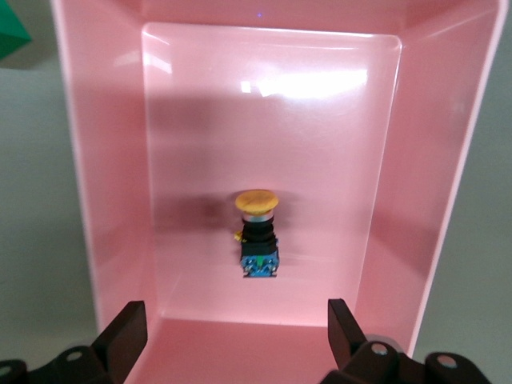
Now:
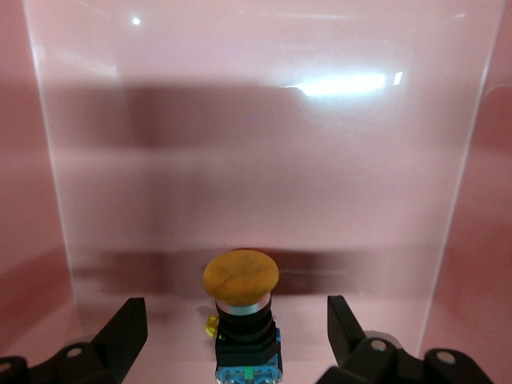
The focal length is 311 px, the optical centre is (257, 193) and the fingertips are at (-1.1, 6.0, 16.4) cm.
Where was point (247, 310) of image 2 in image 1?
[261, 218]
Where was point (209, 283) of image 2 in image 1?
[239, 204]
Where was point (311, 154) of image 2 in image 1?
[297, 134]
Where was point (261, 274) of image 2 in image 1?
[268, 199]
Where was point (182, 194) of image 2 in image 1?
[221, 159]
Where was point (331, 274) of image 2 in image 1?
[308, 211]
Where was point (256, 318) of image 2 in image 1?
[265, 225]
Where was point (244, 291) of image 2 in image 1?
[259, 207]
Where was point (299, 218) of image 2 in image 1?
[289, 172]
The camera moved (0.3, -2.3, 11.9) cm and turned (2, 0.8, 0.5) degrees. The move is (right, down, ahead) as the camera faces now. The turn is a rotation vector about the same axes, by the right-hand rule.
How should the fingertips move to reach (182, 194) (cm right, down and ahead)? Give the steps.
Match in image 1: (221, 159)
Lens distortion: small
With the camera's turn undone = (221, 159) rotated by (-2, -0.8, -0.5) degrees = (216, 170)
Shift in x = 216 - 182 = 34 px
Pixels from centre = 216 - 257 = -41 px
Depth = (focal length × move right - pixels from centre × move ahead) / shift = (311 × 0.3 - (-41) × 11.9) / 34 = (93.3 - (-487.9)) / 34 = 581.2 / 34 = 17.1 cm
Right of the camera = (x - centre x) × depth / focal length = (182 - 257) × 17.1 / 311 = -4.1 cm
Down from the camera = (y - centre y) × depth / focal length = (194 - 193) × 17.1 / 311 = 0.1 cm
From the fingertips = (right, down, depth) - fingertips = (-4.1, 0.1, 17.1) - (-1.1, 6.0, 16.4) = (-3.0, -5.9, 0.7) cm
Between the fingers? no
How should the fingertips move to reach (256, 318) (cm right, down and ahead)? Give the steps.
Match in image 1: (265, 225)
Lens distortion: small
With the camera's turn undone = (265, 225) rotated by (-2, -0.8, -0.5) degrees = (261, 236)
Shift in y = 236 - 318 = -82 px
Pixels from centre = 236 - 193 = 43 px
Depth = (focal length × move down - pixels from centre × move ahead) / shift = (311 × (-2.3) - 43 × 11.9) / (-82) = (-715.3 - 511.7) / (-82) = -1227 / (-82) = 15.0 cm
Right of the camera = (x - centre x) × depth / focal length = (256 - 257) × 15.0 / 311 = 0.0 cm
Down from the camera = (y - centre y) × depth / focal length = (318 - 193) × 15.0 / 311 = 6.0 cm
From the fingertips = (right, down, depth) - fingertips = (0.0, 6.0, 15.0) - (-1.1, 6.0, 16.4) = (1.1, 0.0, -1.4) cm
Between the fingers? yes
